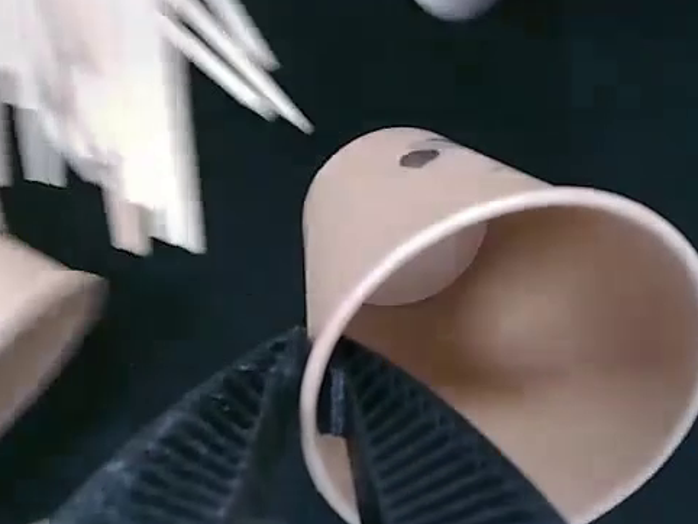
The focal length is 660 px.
The depth at the cup at (522, 316) is 182 mm.
Out of point (244, 430) and point (19, 89), closest to the camera is point (244, 430).
From the viewpoint of this photo, point (245, 94) is 220 mm away.
From the viewpoint of this photo, point (420, 330) is 200 mm away.
